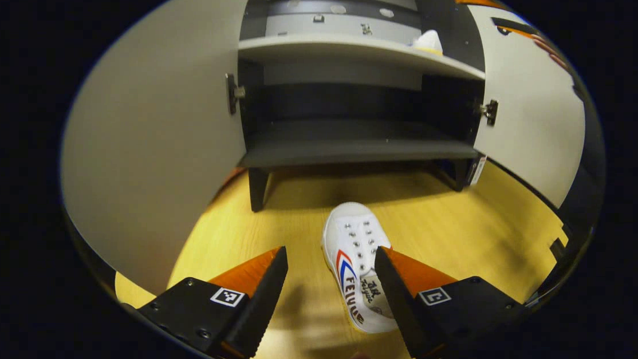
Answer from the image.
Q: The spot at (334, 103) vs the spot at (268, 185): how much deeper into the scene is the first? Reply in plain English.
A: Just about 0.065 m.
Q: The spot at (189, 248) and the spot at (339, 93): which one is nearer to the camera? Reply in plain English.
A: The spot at (189, 248) is closer to the camera.
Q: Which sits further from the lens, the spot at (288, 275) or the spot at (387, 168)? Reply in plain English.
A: I'd go with the spot at (387, 168).
